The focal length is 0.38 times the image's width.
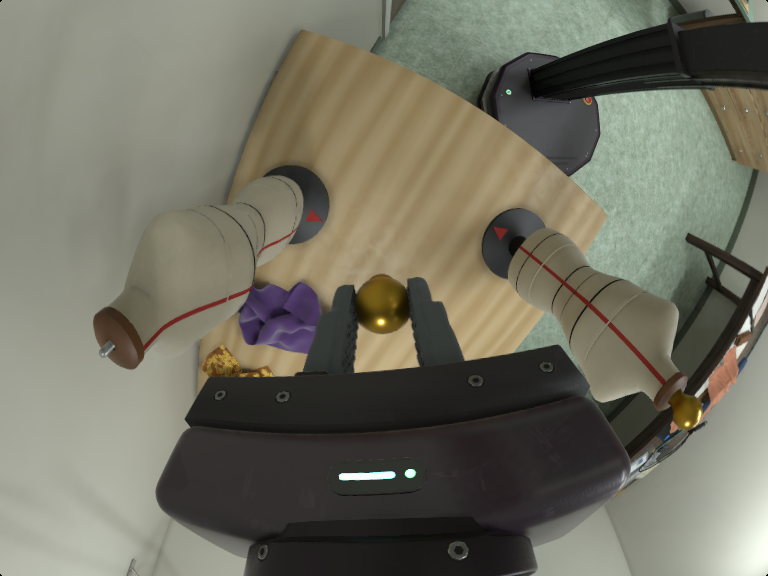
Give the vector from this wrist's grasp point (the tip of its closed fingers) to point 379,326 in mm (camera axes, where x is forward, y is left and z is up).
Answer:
(-21, 1, -14)

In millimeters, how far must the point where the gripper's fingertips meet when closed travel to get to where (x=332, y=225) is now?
368

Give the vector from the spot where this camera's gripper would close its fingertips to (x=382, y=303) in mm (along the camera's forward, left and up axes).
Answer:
(-24, 0, -3)

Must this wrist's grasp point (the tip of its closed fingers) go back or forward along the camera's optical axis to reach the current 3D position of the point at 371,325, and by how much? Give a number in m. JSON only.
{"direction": "back", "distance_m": 0.019}

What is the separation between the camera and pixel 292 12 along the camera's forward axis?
291 millimetres

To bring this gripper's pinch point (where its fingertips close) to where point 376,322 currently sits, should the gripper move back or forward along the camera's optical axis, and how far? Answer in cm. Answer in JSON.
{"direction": "back", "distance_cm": 2.2}

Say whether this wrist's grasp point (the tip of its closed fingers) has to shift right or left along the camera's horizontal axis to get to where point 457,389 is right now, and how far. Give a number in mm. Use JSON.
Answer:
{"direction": "right", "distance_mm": 19}

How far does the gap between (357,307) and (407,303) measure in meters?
0.03

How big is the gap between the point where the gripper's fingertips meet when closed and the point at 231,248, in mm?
123

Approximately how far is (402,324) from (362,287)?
0.03 meters

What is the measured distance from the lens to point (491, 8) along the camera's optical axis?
0.80 metres

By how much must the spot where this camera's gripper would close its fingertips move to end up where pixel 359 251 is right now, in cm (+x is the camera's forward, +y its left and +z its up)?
(36.0, 4.4, 7.2)

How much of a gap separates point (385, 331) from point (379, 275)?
0.04 meters

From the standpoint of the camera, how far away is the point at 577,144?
2.835 ft

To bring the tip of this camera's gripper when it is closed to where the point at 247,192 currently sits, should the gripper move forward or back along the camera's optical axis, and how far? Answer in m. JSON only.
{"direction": "forward", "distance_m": 0.136}

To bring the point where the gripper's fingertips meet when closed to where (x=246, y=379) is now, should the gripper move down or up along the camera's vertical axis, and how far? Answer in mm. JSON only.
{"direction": "down", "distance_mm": 22}

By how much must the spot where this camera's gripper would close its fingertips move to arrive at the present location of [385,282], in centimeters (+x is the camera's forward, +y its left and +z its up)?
(-1.7, -0.2, 0.8)

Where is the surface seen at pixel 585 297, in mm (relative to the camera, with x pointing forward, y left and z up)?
(260, -219, -10)

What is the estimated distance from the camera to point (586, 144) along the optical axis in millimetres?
860

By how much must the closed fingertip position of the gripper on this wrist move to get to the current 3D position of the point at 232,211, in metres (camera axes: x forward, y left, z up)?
(0.060, 0.133, 0.072)
